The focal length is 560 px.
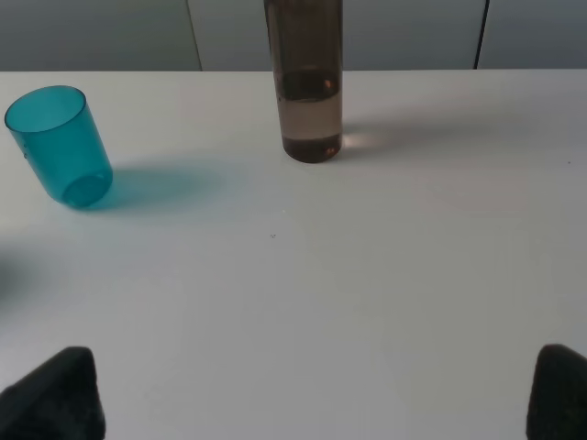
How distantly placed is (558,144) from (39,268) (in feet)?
1.655

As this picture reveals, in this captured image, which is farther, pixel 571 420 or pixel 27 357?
pixel 27 357

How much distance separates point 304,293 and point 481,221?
0.176m

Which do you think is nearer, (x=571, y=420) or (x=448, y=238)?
(x=571, y=420)

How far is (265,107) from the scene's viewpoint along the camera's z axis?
0.624 metres

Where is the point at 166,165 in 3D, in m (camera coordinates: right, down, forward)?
(-0.131, -0.057, 0.568)

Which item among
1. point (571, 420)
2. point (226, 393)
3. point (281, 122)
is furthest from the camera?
point (281, 122)

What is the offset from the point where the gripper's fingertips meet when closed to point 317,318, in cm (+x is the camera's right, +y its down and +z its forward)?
(1.5, 4.6, 31.7)

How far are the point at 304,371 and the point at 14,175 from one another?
36.3cm

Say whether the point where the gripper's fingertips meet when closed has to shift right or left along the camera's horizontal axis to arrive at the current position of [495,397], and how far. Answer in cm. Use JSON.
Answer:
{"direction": "right", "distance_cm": 13.4}

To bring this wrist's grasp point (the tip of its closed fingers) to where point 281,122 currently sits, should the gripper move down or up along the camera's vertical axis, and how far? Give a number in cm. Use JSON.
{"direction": "up", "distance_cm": 12.8}

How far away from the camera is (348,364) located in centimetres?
40.8

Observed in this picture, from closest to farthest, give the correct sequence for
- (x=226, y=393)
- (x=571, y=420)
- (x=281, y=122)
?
(x=571, y=420)
(x=226, y=393)
(x=281, y=122)

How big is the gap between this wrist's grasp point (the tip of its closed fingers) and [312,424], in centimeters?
28.0

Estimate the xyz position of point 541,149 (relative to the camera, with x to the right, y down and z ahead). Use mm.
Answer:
(244, -71, 561)

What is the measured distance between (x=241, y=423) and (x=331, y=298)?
12.1 centimetres

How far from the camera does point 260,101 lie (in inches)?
24.90

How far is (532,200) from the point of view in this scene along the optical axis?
51.5cm

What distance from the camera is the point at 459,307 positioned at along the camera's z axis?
43.8 cm

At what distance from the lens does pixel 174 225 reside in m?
0.513

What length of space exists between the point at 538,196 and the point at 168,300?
0.344m

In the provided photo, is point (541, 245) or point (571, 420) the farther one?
point (541, 245)

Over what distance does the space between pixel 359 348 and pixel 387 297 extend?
0.172ft

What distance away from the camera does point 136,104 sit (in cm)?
63.3

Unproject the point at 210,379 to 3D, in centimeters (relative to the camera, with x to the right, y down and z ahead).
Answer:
(-6.2, 11.5, 40.7)

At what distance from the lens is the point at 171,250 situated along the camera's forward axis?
49.2 cm

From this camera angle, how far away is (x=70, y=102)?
0.512m
